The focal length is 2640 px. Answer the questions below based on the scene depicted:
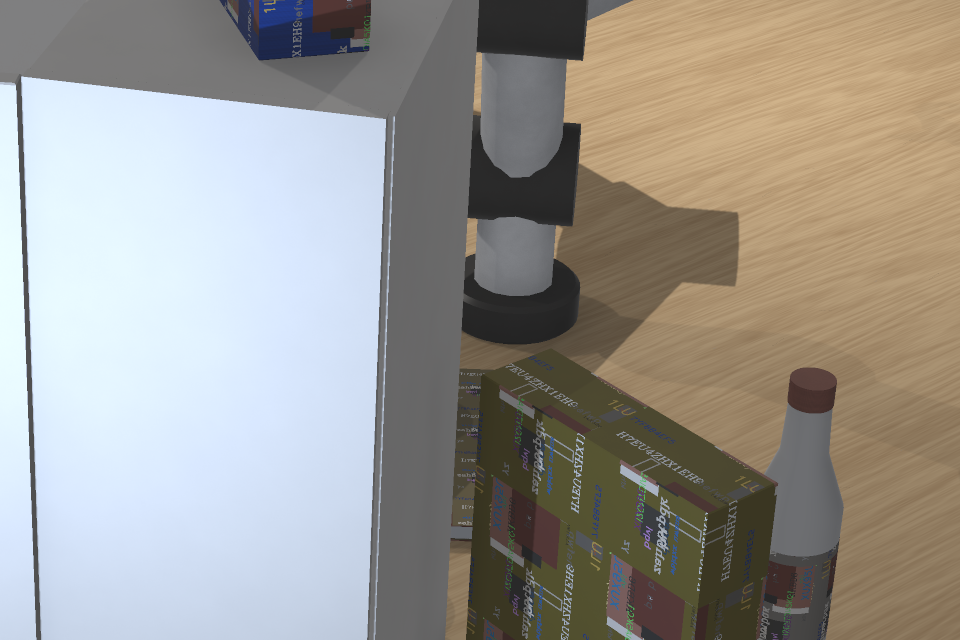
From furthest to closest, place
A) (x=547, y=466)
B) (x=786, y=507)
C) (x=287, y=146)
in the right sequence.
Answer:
(x=786, y=507) → (x=547, y=466) → (x=287, y=146)

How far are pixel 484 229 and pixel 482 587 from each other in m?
0.565

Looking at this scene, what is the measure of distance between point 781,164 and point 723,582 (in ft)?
3.502

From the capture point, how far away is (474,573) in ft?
5.453

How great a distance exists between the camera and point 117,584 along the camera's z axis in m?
1.499

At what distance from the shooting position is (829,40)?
9.200ft

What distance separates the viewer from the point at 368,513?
1447 millimetres

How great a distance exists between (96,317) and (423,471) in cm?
26.9

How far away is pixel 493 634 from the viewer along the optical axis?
166.5cm

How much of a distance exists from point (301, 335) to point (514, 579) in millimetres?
298

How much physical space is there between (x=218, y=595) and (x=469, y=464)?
1.704ft

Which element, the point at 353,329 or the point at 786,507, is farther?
the point at 786,507

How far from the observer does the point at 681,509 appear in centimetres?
148.7

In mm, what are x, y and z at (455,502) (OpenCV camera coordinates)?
(-18, 134, 1941)

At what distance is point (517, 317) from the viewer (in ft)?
7.110

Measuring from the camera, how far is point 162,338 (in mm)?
1418

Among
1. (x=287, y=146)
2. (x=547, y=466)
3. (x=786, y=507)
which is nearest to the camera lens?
(x=287, y=146)

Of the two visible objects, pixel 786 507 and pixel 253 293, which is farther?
pixel 786 507

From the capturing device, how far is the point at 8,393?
1.439 metres

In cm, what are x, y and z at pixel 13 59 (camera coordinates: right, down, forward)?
(-28.6, -16.0, 161.7)

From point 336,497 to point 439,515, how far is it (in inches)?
10.31

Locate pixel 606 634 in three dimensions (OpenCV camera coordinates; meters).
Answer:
(0.075, 0.188, 1.574)

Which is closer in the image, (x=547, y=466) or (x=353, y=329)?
(x=353, y=329)
